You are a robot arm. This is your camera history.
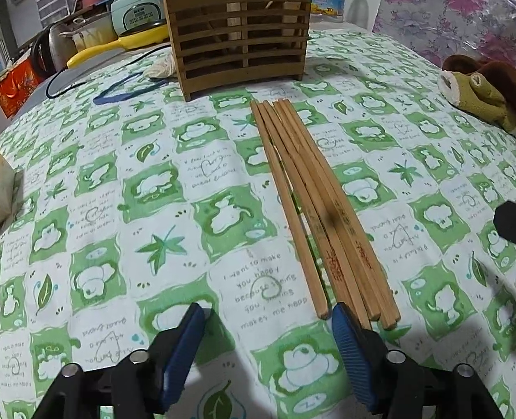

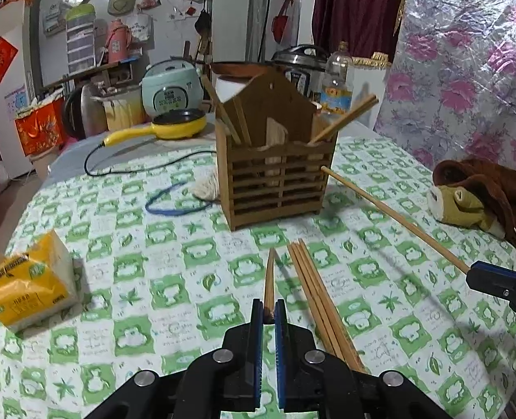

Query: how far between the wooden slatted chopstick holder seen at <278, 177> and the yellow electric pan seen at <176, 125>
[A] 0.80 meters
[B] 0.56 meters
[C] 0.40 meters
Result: [C]
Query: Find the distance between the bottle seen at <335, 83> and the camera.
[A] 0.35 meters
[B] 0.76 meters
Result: [B]
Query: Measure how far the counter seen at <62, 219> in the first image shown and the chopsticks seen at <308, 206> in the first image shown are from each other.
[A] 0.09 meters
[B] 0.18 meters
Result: [B]
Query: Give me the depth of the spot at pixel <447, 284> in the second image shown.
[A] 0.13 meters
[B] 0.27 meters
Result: [B]
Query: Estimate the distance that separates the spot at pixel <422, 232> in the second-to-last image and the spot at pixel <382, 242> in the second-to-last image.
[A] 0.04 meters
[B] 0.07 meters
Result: [A]
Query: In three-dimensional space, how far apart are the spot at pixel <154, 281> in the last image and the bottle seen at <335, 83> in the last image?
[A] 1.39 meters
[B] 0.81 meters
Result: [B]
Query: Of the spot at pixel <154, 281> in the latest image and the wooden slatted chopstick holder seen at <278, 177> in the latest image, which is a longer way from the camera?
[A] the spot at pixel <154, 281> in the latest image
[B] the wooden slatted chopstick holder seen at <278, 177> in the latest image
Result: [B]
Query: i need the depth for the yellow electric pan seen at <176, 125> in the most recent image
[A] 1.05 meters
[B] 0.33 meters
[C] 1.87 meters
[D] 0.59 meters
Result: [D]
